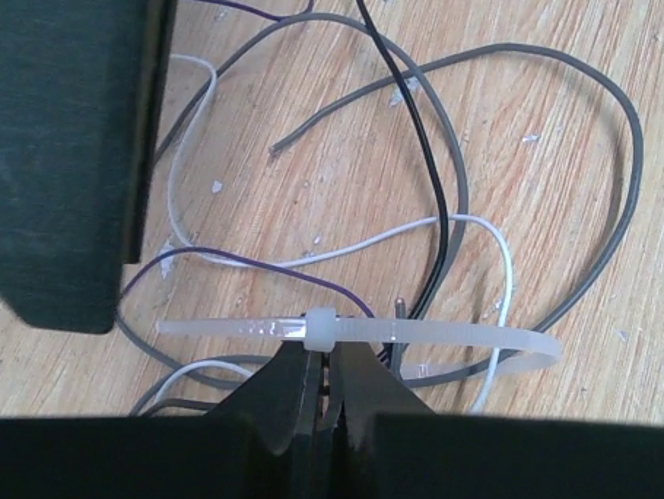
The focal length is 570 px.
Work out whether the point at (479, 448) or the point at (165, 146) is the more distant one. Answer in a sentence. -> Seen from the camera, of the point at (479, 448) and the point at (165, 146) the further one is the point at (165, 146).
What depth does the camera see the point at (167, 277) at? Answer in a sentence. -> The distance between the lens and the point at (167, 277) is 9.0 in.
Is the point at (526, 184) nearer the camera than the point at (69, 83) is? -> No
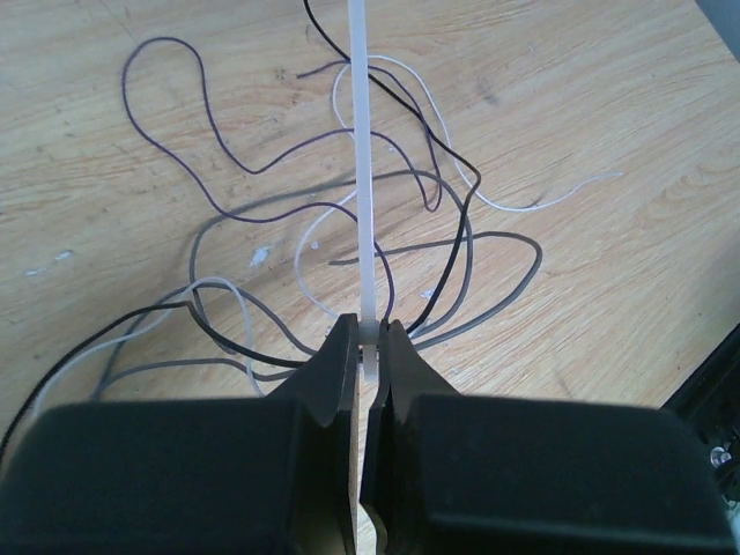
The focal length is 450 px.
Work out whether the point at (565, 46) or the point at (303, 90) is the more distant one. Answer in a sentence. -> Seen from the camera, of the point at (565, 46) and the point at (303, 90) the further one is the point at (565, 46).
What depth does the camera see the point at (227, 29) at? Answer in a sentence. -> The distance between the lens and the point at (227, 29) is 12.1 in.
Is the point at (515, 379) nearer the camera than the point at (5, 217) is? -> No
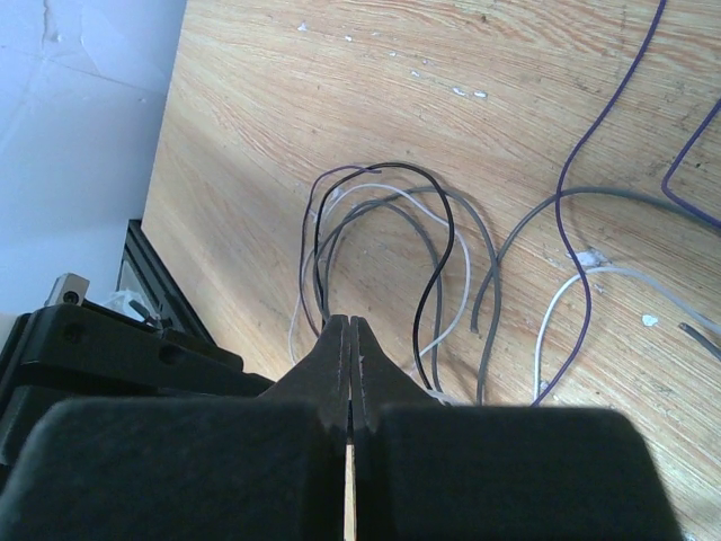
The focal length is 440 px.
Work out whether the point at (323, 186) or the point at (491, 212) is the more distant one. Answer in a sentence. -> Seen from the camera, of the point at (323, 186) and the point at (491, 212) the further one is the point at (323, 186).
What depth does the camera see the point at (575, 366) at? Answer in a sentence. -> The distance between the lens and the point at (575, 366) is 7.8 in.
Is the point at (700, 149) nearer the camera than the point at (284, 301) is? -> Yes
